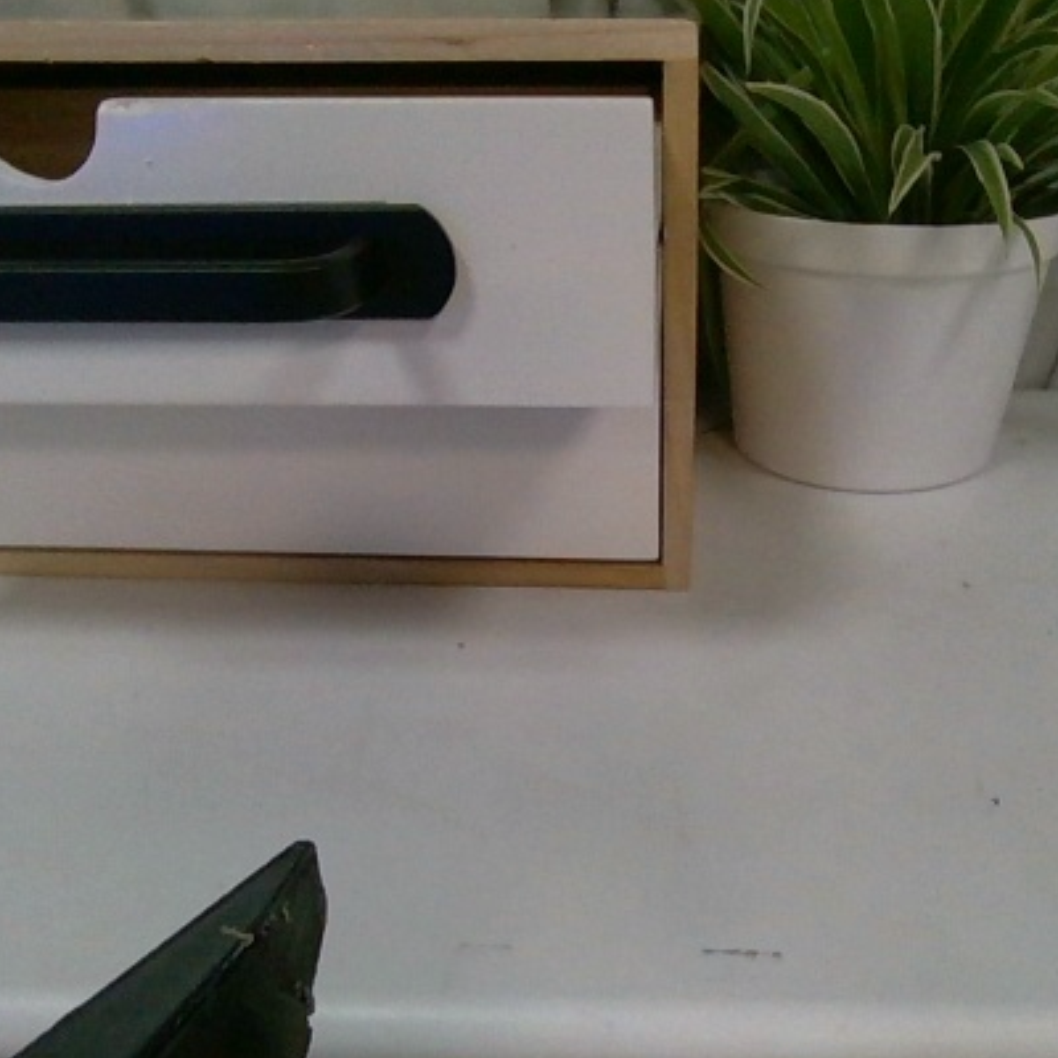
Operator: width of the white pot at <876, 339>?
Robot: Approximately 0.141 m.
